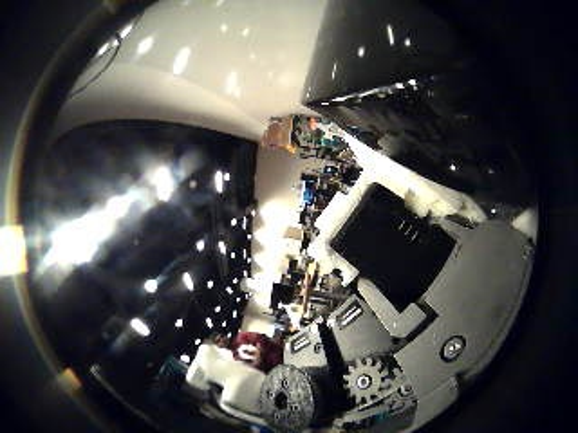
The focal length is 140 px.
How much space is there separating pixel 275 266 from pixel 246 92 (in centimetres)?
649.6

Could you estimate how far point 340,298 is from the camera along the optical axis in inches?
62.12

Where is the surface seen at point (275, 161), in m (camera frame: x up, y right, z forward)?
(2.293, -0.521, 5.743)

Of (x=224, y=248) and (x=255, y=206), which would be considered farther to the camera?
(x=255, y=206)

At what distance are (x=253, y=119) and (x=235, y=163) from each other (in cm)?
281.4

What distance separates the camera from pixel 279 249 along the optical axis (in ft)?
20.346

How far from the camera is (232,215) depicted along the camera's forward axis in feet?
16.815

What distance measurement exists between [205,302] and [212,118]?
5.709 meters

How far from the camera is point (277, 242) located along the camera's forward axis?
6198 millimetres

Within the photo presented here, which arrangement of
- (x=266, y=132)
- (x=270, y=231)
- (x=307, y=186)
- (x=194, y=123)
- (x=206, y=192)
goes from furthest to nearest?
1. (x=270, y=231)
2. (x=307, y=186)
3. (x=206, y=192)
4. (x=194, y=123)
5. (x=266, y=132)

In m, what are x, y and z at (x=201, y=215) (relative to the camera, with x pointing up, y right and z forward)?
(-0.065, -2.563, 3.639)

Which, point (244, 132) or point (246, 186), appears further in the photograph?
point (246, 186)

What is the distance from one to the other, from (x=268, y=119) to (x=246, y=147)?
343.1cm

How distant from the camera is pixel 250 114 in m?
1.881

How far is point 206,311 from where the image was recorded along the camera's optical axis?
13.194 feet

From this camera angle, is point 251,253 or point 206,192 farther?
point 251,253

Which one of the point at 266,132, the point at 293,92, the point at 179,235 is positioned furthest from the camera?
the point at 179,235

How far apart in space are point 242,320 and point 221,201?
22.915 feet

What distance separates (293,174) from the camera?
18.247 feet

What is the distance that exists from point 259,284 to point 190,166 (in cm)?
627.2

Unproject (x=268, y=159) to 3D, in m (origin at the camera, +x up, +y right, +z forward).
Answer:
(2.427, -0.858, 5.840)

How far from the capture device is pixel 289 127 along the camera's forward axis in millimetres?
1783

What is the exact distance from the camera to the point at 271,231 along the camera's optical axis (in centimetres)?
623.4
